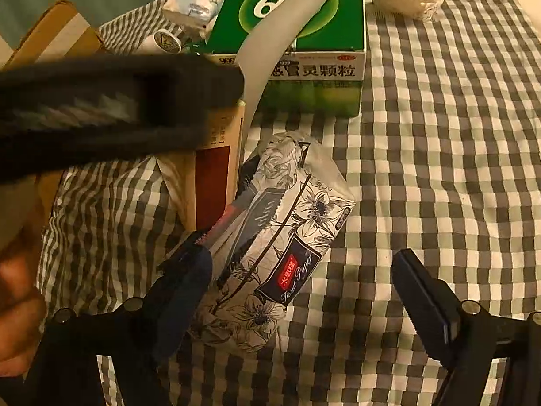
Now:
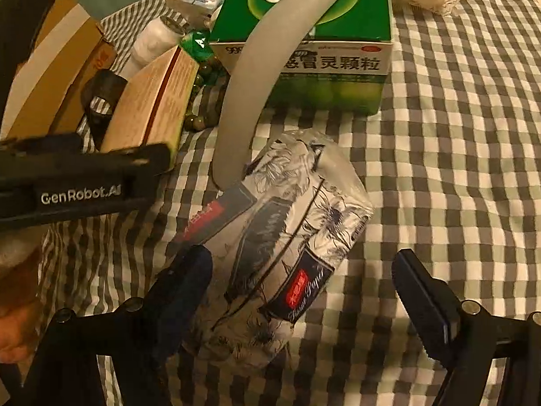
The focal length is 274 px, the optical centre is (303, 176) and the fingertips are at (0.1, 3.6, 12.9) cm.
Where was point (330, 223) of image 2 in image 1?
[316, 214]
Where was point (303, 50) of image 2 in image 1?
[286, 60]
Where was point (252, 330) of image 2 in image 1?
[249, 313]
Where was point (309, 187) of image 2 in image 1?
[296, 182]
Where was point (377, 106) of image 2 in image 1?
[357, 109]
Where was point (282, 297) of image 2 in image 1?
[274, 279]
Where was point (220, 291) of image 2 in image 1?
[218, 275]
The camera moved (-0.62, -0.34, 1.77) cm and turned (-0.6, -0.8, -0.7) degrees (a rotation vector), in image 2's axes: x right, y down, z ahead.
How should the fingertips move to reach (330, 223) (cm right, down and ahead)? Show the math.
In image 1: (316, 214)
Lens distortion: small
With the camera's turn undone = (316, 214) rotated by (0.6, 0.8, 0.7) degrees = (319, 211)
Disparity in y = 211 - 223 = -12 px
Pixels from centre = 211 - 176 = 35 px
Depth = (focal length * move down - pixels from centre * move ahead) / disparity = (274 * (-0.34) - 35 * 1.77) / (-12) = (-93.16 - 61.95) / (-12) = -155.11 / (-12) = 12.9 cm
Right of the camera = (x - centre x) * depth / focal length = (330 - 303) * 12.9 / 274 = 1.3 cm
Down from the camera = (y - centre y) * depth / focal length = (223 - 176) * 12.9 / 274 = 2.2 cm
From the fingertips = (right, down, depth) - fingertips = (1.3, 2.2, 12.9) - (0.1, 3.6, 12.9) = (1.2, -1.4, 0.0) cm
Between the fingers? maybe
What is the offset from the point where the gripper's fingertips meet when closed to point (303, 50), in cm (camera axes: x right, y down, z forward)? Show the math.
In image 1: (286, 60)
Lens distortion: too large to triangulate
Estimated depth ~ 11.1 cm
Right of the camera ~ 0.0 cm
Down from the camera ~ -5.5 cm
From the fingertips = (right, down, depth) - fingertips = (0.0, -5.5, 11.1) - (0.1, 3.6, 12.9) = (-0.1, -9.1, -1.8) cm
Between the fingers? no
